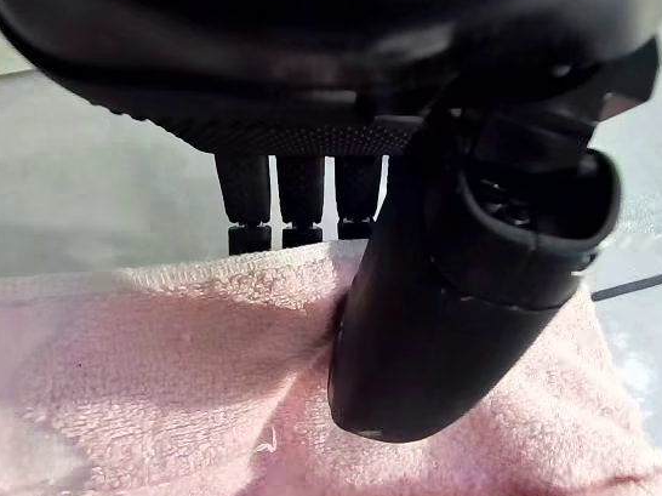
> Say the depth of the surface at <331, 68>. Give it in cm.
It's about 5.1 centimeters away.
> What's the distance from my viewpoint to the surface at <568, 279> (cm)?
Roughly 4.7 centimeters from the viewpoint.
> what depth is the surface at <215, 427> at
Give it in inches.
Depth: 4.0 inches.
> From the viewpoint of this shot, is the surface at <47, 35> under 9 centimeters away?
yep
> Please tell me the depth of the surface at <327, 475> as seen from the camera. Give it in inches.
That's 4.1 inches.
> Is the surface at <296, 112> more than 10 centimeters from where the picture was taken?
nope
